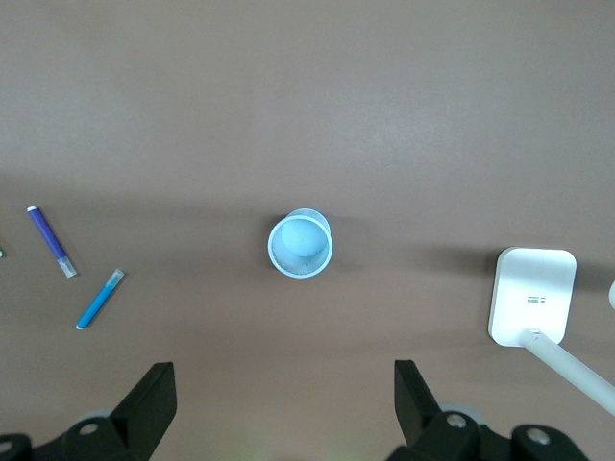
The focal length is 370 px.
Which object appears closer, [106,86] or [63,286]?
[106,86]

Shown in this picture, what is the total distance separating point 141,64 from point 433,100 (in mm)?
450

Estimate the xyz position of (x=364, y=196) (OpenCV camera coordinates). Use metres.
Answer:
(0.087, -0.056, 0.590)

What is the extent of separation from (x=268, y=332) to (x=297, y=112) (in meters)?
0.369

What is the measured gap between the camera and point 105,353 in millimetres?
668

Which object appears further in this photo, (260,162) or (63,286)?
(63,286)

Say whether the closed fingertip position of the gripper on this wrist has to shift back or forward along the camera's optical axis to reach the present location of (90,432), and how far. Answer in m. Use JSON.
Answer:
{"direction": "back", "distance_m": 0.062}

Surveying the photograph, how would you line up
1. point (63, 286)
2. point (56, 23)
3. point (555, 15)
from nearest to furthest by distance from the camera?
point (555, 15) < point (56, 23) < point (63, 286)

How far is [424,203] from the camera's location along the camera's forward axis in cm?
58.7

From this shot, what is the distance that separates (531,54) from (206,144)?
50.6cm

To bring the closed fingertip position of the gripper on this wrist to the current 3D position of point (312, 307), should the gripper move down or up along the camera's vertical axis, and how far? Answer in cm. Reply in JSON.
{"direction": "down", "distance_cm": 6.9}

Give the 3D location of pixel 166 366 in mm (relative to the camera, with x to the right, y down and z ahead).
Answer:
(-56, 53, 145)

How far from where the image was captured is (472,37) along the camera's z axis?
53.8 cm

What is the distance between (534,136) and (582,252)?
202 millimetres

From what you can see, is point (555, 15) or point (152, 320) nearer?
point (555, 15)

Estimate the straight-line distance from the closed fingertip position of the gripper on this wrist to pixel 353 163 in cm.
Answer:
45.6

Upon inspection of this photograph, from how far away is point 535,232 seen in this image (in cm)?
58.6

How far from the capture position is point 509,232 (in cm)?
58.8

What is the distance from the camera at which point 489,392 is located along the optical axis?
2.106 feet

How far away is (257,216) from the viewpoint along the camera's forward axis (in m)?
0.605

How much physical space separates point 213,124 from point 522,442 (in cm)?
57.4

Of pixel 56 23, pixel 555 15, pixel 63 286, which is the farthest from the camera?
pixel 63 286

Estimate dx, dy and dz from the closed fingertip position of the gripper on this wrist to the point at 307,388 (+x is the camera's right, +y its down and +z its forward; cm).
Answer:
(0.6, 21.9, 49.5)

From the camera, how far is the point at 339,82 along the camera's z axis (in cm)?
55.9

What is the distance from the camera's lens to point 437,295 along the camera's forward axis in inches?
24.18

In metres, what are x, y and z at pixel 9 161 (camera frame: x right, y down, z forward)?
(-0.498, -0.116, 0.610)

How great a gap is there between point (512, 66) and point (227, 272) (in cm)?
54.3
